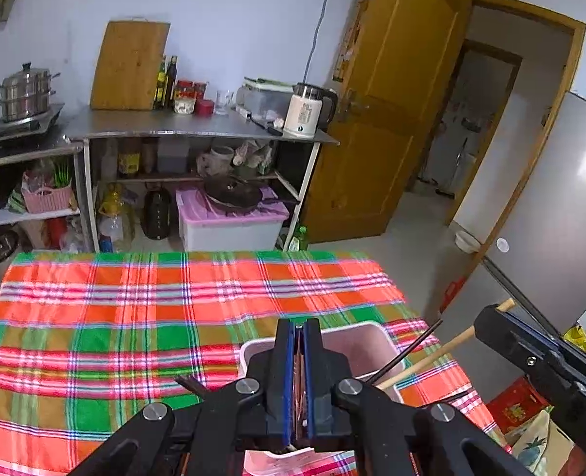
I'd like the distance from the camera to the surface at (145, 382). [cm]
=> Depth: 29.2cm.
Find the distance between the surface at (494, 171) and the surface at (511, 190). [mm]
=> That's roughly 264mm.
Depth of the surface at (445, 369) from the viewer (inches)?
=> Its depth is about 16.3in.
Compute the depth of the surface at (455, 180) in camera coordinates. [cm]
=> The depth is 357.1cm.
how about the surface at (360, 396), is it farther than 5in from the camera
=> no
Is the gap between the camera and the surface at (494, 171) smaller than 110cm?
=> no
